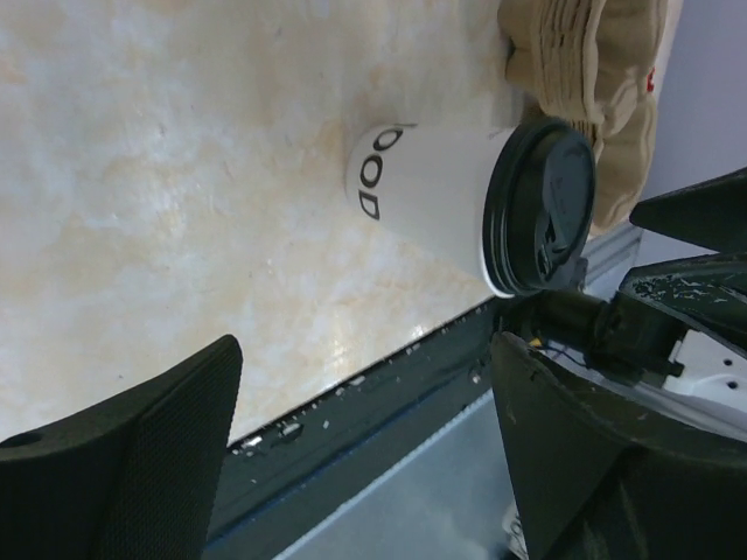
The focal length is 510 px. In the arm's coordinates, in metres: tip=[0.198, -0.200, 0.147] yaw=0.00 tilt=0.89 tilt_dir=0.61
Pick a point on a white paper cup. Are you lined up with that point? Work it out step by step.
White paper cup: pixel (482, 193)
Spot straight below the gripper: (160, 239)
Gap right in the image ≈ 0.106 m
Gap up in the image ≈ 0.022 m
Image right, in the arm's axes = (cos(yaw), sin(yaw)) = (cos(0.00), sin(0.00)) = (1.000, 0.000)
Image up, in the arm's axes = (-sin(yaw), cos(yaw)) = (0.000, 1.000)
Move = gap right × image right + gap up × image up = 0.106 × (1.000, 0.000) + 0.022 × (0.000, 1.000) = (0.106, 0.022) m
New position = tip + move = (0.198, -0.200) + (0.106, 0.022) = (0.304, -0.178) m
Length of the move = √(0.106² + 0.022²) = 0.108 m
Lined up (within 0.02 m)? 0.108 ≥ 0.02, so no
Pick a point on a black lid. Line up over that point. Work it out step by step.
Black lid: pixel (540, 187)
Spot straight below the gripper: (160, 239)
Gap right in the image ≈ 0.122 m
Gap up in the image ≈ 0.025 m
Image right, in the arm's axes = (cos(yaw), sin(yaw)) = (cos(0.00), sin(0.00)) = (1.000, 0.000)
Image up, in the arm's axes = (-sin(yaw), cos(yaw)) = (0.000, 1.000)
Move = gap right × image right + gap up × image up = 0.122 × (1.000, 0.000) + 0.025 × (0.000, 1.000) = (0.122, 0.025) m
New position = tip + move = (0.198, -0.200) + (0.122, 0.025) = (0.320, -0.175) m
Length of the move = √(0.122² + 0.025²) = 0.125 m
Lined up before the move (within 0.02 m)? 0.125 ≥ 0.02, so no
